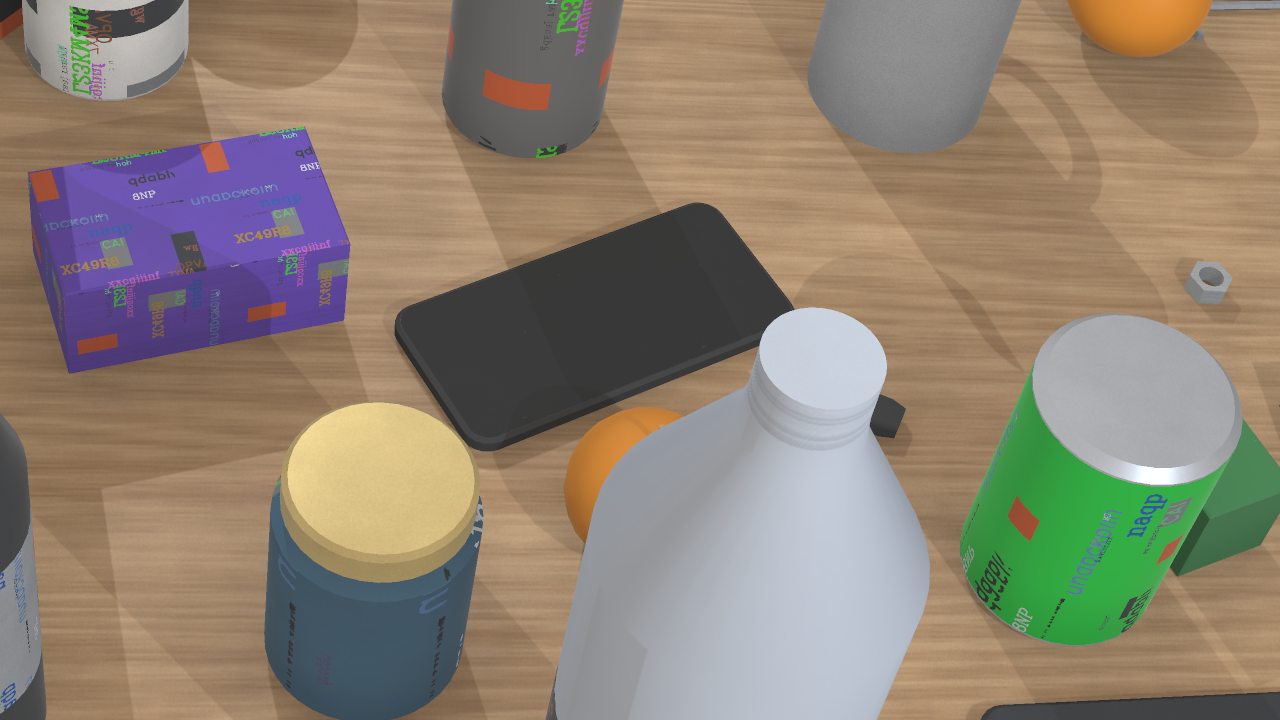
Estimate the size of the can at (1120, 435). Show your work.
Physical size ≈ 12.6 cm
Edge pixels: (1029, 636), (1170, 327)
Size in pixels = √((1170 − 1029)² + (636 − 327)²) = 340 px
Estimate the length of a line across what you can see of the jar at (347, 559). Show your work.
Physical size ≈ 6.7 cm
Edge pixels: (268, 555), (475, 566)
Size in pixels = √((475 − 268)² + (566 − 555)²) = 207 px
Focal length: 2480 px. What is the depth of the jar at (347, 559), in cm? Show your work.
Distance from the camera = focal length × physical size ÷ size in pixels = 2480 × 6.7 ÷ 207 = 80.3 cm
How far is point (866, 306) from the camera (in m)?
0.999
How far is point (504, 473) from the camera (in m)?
0.922
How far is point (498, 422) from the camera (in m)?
0.926
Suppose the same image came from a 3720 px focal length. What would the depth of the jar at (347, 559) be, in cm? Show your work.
Distance from the camera = focal length × physical size ÷ size in pixels = 3720 × 6.7 ÷ 207 = 120.4 cm
